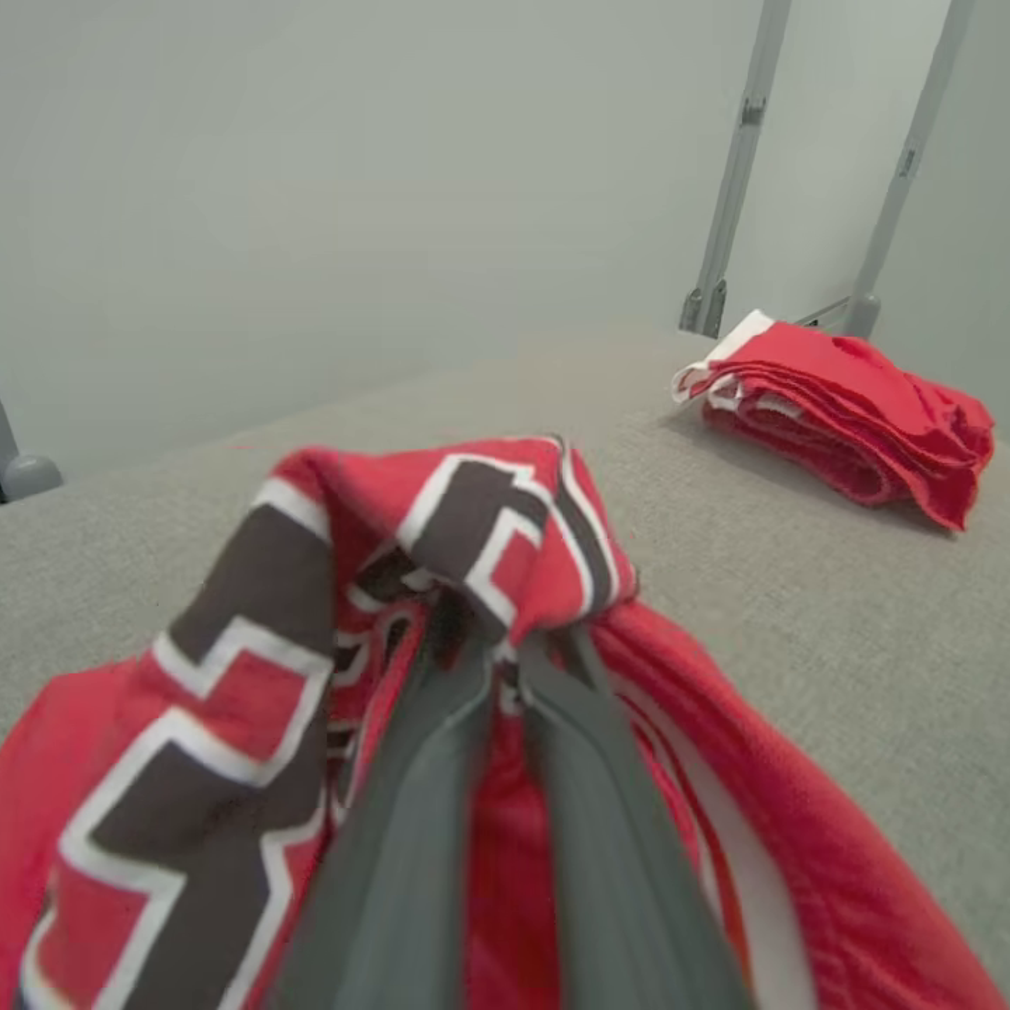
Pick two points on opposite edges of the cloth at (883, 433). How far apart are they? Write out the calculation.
Physical size ≈ 14.2 cm
Endpoints: (715, 347), (979, 482)
Size in pixels = sqrt((979 - 715)^2 + (482 - 347)^2) = 297 px
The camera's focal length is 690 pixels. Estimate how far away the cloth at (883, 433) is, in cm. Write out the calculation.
Distance = focal length * physical size / size in pixels = 690 * 14.2 / 297 = 33.0 cm
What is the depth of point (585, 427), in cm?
36.9
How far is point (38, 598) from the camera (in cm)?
22.7
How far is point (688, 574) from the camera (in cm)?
27.5
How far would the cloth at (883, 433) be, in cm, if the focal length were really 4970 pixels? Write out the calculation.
Distance = focal length * physical size / size in pixels = 4970 * 14.2 / 297 = 237.6 cm
